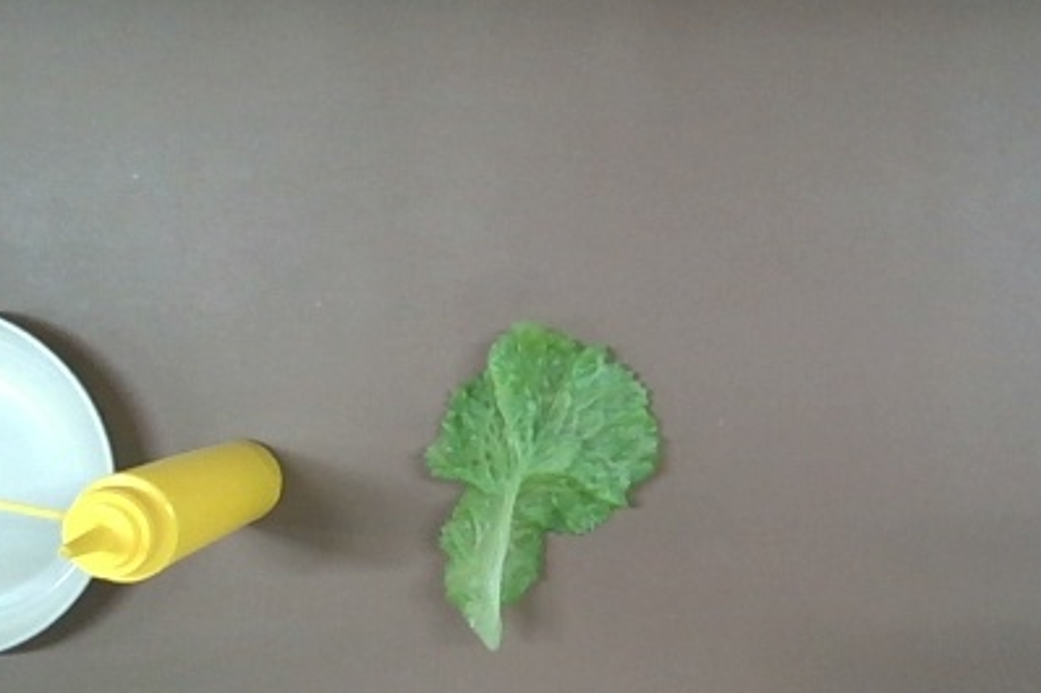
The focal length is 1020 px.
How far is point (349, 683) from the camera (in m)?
0.582
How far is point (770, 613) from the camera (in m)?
0.577
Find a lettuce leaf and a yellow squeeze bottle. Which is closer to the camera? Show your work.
Lettuce leaf: at (550, 438), depth ≈ 55.3 cm
Yellow squeeze bottle: at (139, 521), depth ≈ 42.2 cm
Compare the depths: 42.2 < 55.3
Closer to the camera: yellow squeeze bottle
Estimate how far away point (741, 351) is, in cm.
56.8
